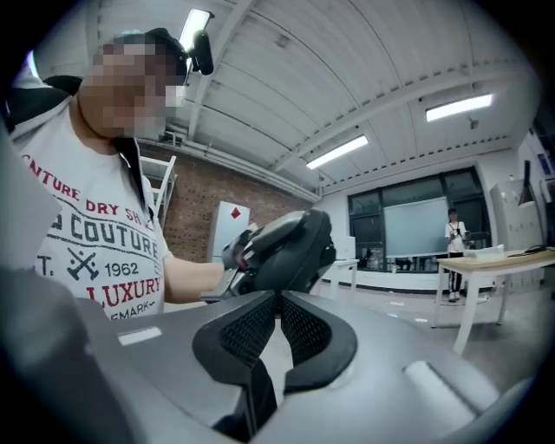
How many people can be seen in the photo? Two people
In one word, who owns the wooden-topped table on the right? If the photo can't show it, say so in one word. Unknown
The spot at pixel <277, 129> and the spot at pixel <295, 252>: which is further from the camera? the spot at pixel <277, 129>
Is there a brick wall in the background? Yes, there is a brick wall in the background.
